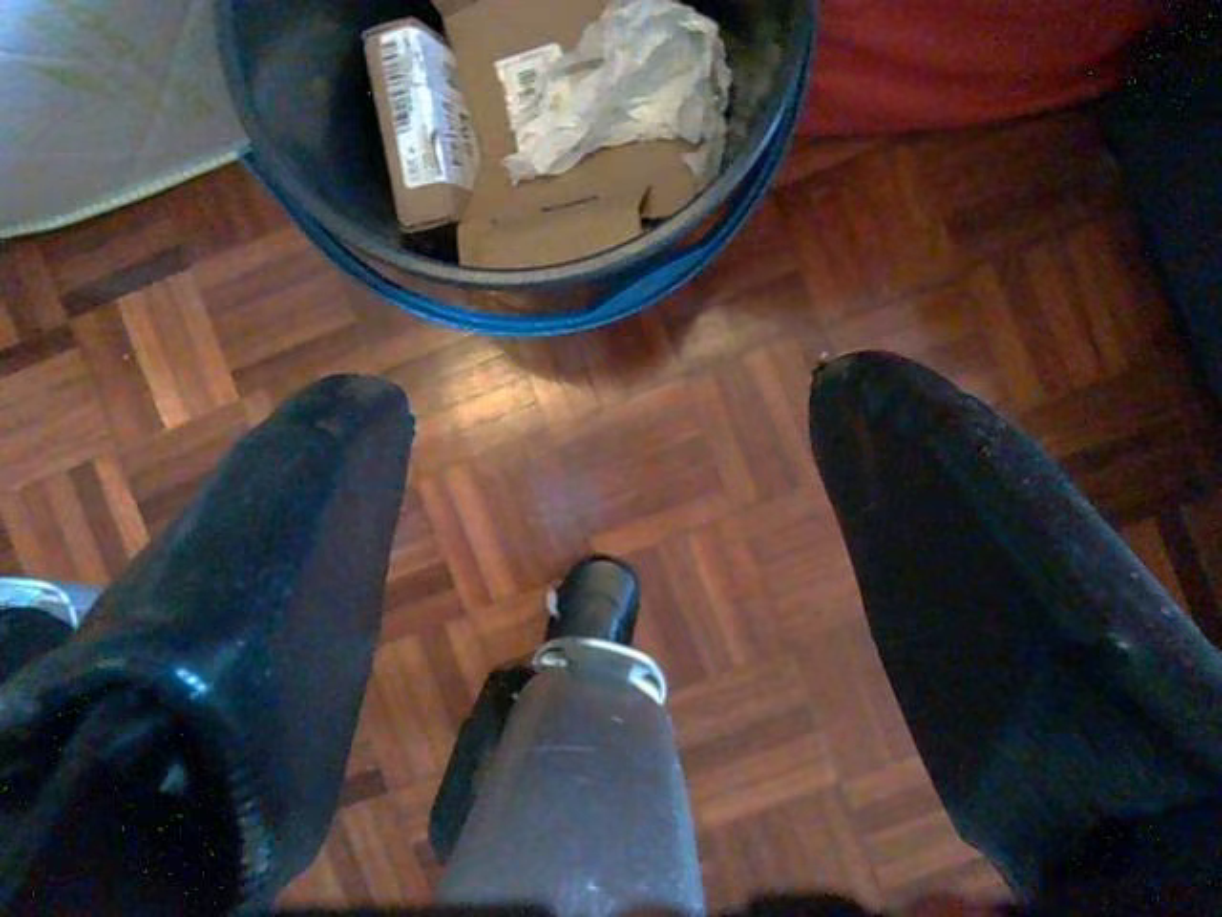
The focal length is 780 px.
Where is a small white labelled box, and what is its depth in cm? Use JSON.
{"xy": [421, 127], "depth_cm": 48.3}
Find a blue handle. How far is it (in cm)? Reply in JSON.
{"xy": [541, 323], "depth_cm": 46.8}
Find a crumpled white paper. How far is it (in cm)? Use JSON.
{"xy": [623, 86], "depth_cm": 46.8}
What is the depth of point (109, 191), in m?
0.64
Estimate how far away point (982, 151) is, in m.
0.63
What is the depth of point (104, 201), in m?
0.65
